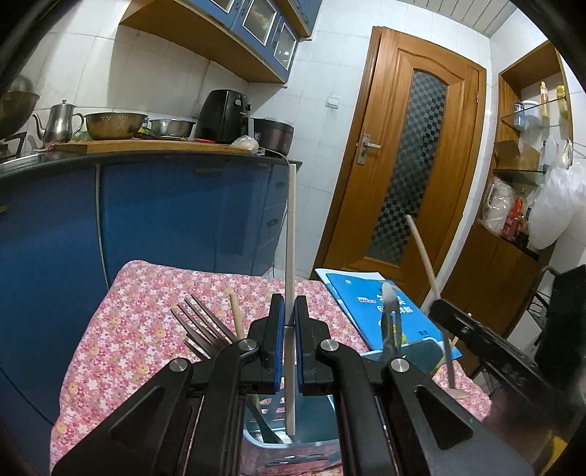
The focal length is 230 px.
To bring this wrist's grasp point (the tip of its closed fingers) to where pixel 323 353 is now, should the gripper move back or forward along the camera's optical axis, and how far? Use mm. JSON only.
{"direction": "back", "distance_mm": 54}

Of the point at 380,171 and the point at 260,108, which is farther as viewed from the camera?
the point at 260,108

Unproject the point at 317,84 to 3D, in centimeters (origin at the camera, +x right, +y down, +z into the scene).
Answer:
(16.6, -105.7, 121.2)

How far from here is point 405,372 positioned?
60 millimetres

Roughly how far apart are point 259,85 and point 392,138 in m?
0.99

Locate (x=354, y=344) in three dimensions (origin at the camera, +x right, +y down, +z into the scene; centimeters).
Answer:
(9.4, 15.2, 30.9)

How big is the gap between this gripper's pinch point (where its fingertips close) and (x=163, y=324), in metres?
0.22

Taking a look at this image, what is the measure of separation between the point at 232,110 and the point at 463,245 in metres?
1.52

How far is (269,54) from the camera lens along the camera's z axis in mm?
902

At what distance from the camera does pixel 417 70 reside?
0.92 metres

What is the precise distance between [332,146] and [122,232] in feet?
4.18

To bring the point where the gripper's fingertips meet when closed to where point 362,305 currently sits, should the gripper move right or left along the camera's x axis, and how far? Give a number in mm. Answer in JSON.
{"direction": "right", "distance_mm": 131}

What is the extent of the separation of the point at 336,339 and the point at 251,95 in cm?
162.8

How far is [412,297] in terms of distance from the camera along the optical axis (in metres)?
1.42

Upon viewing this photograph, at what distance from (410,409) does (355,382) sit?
2.0cm

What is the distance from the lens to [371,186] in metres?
1.24

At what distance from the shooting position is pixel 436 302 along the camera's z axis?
0.510ft

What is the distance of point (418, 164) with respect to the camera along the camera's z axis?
1.15m

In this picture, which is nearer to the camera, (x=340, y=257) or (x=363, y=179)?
(x=363, y=179)

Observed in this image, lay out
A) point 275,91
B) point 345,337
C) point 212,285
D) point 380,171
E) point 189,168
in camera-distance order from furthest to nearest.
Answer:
1. point 275,91
2. point 380,171
3. point 189,168
4. point 212,285
5. point 345,337

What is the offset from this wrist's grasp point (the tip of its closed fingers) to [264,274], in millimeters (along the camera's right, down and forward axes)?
(-189, 175, 1414)

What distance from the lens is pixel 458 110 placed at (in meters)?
0.95

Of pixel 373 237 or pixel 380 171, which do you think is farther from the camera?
pixel 373 237

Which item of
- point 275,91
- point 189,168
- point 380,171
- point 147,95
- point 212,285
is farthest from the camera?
point 275,91

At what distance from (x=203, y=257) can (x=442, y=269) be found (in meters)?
1.46

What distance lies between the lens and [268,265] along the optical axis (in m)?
1.57

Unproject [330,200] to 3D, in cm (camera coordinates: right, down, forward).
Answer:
(25.3, -28.4, 144.1)
